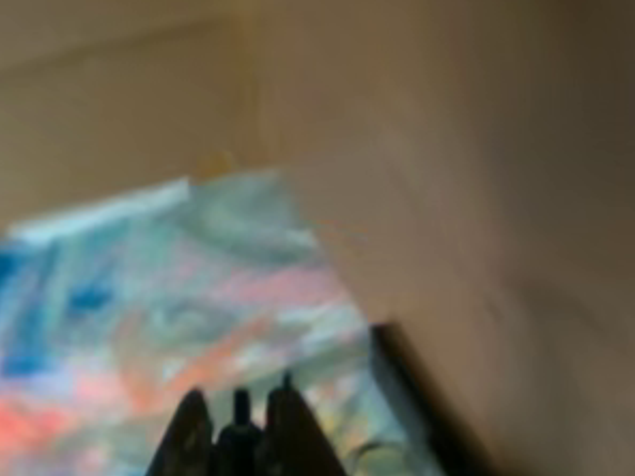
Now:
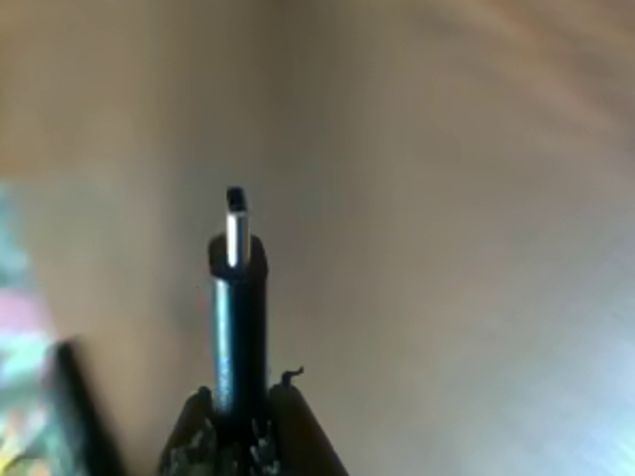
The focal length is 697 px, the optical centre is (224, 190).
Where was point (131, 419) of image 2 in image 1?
[476, 403]
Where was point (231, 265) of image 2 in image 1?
moved
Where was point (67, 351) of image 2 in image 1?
[384, 336]
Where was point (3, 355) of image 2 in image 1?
[302, 329]
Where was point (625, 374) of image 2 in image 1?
out of view
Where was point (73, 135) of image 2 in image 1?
[347, 108]
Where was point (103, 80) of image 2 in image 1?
[373, 43]
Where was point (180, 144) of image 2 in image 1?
[492, 98]
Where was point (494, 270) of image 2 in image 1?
out of view
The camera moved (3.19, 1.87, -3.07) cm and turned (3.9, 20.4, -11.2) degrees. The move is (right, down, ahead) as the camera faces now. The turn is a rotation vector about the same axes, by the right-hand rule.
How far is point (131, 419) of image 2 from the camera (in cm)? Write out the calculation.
Same point in image 1: (476, 403)
Lens distortion: small
Corrected for the turn = (476, 403) rotated by (-3.9, -20.4, 11.2) degrees = (173, 464)
Parallax in y = 464 − 419 = 45 px
Pixels from centre = 464 − 190 = 274 px
Depth = (focal length × move down − pixels from centre × move ahead) ÷ parallax = (697 × 1.87 − 274 × (-3.07)) ÷ 45 = (1303.39 − (-841.18)) ÷ 45 = 2144.57 ÷ 45 = 47.7 cm
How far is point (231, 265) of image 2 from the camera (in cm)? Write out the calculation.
Same point in image 1: it moved, so can't triangulate
Depth by eye ≈ 8.6 cm
